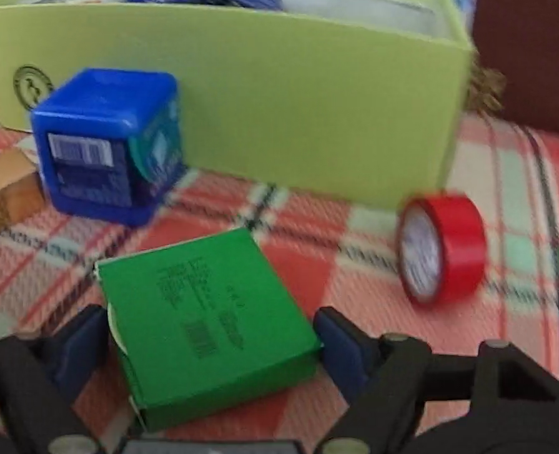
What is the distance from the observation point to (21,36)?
0.713 ft

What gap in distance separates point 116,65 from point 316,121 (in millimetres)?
105

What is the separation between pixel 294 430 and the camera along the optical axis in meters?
0.137

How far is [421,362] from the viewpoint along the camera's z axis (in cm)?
8.9

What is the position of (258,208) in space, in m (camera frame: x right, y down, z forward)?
(-0.010, -0.009, 0.225)

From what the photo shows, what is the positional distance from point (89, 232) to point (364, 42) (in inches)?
5.82

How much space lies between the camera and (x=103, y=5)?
7.63 inches

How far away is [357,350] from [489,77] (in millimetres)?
292

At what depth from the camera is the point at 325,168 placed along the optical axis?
0.732 ft

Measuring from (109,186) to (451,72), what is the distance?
153 millimetres

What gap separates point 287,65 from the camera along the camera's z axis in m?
0.192

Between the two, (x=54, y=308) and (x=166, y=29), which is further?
(x=166, y=29)

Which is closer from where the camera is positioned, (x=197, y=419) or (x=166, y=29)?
(x=197, y=419)

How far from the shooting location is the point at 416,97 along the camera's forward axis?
185 mm

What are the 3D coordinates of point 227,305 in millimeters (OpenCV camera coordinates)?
(-15, 23, 135)

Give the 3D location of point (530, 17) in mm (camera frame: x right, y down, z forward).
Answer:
(192, -148, 282)

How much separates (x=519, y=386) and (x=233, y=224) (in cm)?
15.5

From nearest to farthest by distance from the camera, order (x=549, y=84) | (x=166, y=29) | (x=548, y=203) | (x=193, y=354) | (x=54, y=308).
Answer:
(x=193, y=354) → (x=54, y=308) → (x=166, y=29) → (x=548, y=203) → (x=549, y=84)

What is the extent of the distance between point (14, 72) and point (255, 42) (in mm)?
158

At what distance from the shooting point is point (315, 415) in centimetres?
14.4

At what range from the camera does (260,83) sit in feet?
0.662

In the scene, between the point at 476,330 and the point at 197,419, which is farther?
the point at 476,330

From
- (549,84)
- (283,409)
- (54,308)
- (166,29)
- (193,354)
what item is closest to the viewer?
(193,354)
